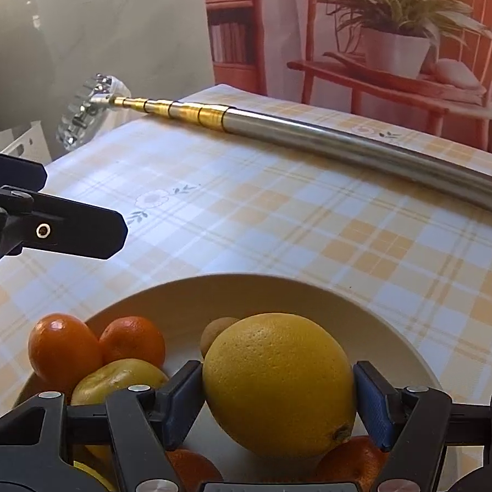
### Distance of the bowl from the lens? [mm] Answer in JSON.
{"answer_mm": 211}

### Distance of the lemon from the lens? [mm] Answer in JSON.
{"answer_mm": 114}

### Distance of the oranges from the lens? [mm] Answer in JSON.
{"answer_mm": 161}

